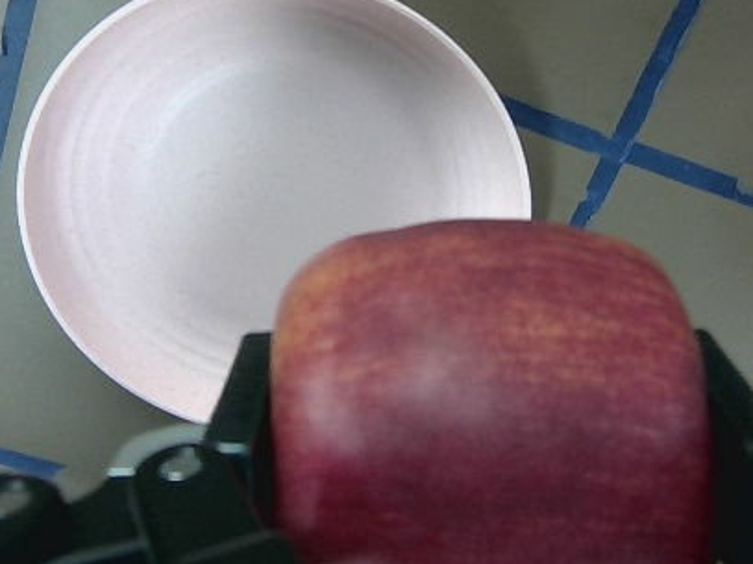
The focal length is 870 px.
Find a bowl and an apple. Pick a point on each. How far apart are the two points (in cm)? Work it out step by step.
Bowl: pixel (252, 119), depth ≈ 34.1 cm
Apple: pixel (491, 426), depth ≈ 11.8 cm
Offset in the image plane ≈ 9.1 cm
Depth offset = 34.1 − 11.8 = 22.3 cm
Distance = √(offset in the image plane² + depth offset²) = √(9.1² + 22.3²) = 24.1 cm
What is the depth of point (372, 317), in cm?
12.6
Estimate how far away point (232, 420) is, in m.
0.120
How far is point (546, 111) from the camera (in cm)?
34.9
